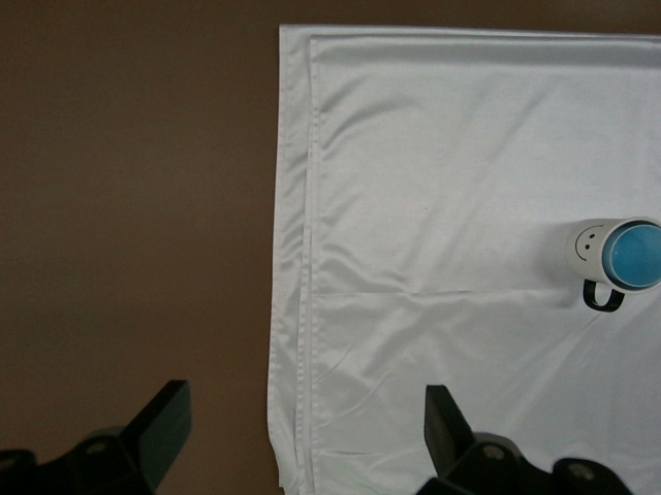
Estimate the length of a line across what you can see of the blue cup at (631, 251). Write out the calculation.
Real size ≈ 8.2 cm
Opposite edges: (631, 223), (631, 290)
Size in the image = 290 - 223 = 67 px
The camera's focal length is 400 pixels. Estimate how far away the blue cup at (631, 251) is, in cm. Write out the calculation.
Distance from the camera = focal length · real size / size in the image = 400 · 8.2 / 67 = 49.0 cm
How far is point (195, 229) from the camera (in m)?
0.579
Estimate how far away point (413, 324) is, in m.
0.584
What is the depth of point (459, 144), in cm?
55.7
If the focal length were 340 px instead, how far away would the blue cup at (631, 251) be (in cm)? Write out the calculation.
Distance from the camera = focal length · real size / size in the image = 340 · 8.2 / 67 = 41.6 cm
